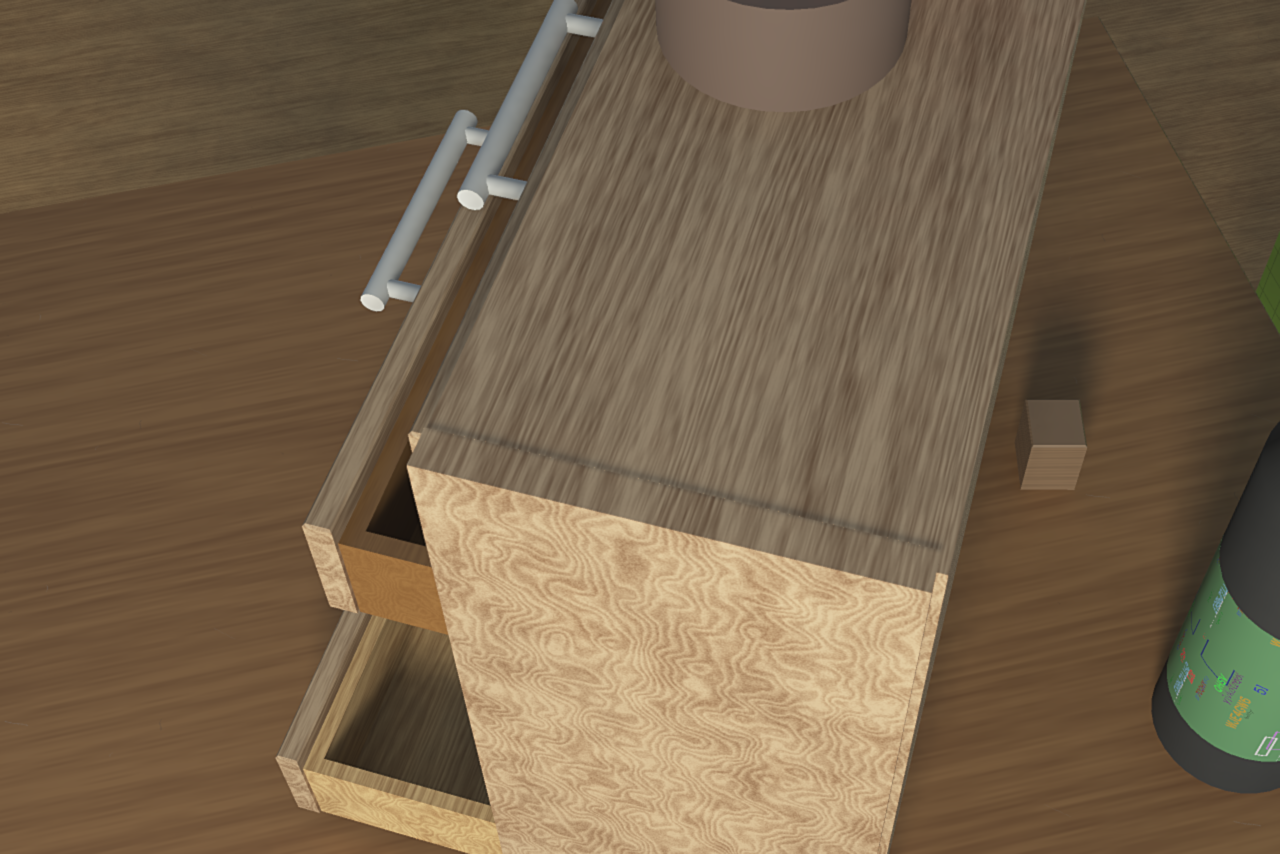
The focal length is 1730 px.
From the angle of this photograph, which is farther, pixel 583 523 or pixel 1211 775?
pixel 1211 775

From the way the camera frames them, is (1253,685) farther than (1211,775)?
No

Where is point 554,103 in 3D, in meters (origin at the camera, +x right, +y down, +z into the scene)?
(-0.039, -0.149, 0.796)

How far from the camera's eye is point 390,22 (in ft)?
7.905

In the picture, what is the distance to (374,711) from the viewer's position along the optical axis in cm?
93.3

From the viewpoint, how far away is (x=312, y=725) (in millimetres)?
870

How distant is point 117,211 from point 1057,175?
64.4 centimetres

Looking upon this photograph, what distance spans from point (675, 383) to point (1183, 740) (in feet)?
1.565

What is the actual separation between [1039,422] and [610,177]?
0.466 m

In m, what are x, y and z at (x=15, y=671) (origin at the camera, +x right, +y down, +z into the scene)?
(-0.354, 0.139, 0.982)

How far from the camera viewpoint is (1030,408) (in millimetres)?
1011

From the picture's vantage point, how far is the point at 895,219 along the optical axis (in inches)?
23.67

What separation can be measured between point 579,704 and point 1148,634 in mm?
448

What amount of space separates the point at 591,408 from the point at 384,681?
42.5 cm

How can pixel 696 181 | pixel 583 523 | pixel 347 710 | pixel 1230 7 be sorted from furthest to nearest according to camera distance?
pixel 1230 7, pixel 347 710, pixel 696 181, pixel 583 523

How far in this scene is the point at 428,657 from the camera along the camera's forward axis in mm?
958

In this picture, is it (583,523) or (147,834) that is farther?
(147,834)

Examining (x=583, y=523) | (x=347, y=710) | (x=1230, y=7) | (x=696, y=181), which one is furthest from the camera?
(x=1230, y=7)

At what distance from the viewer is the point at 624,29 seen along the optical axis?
2.173 feet

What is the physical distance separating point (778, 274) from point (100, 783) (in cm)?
54.7

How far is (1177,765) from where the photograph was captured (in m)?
0.927

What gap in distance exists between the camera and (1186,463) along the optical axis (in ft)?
3.413

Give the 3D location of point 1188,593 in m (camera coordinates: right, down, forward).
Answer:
(0.313, 0.095, 0.988)
